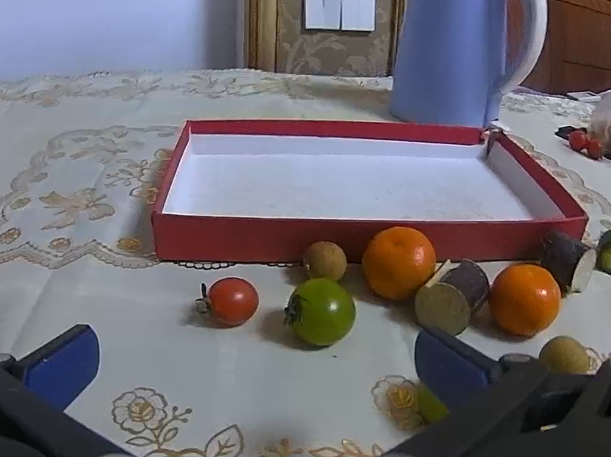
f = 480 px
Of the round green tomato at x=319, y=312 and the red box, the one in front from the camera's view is the round green tomato.
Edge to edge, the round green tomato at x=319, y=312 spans 34 mm.
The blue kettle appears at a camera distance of 522 mm.
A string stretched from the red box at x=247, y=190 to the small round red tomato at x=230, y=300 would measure 161 mm.
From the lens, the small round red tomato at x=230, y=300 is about 246 mm away.
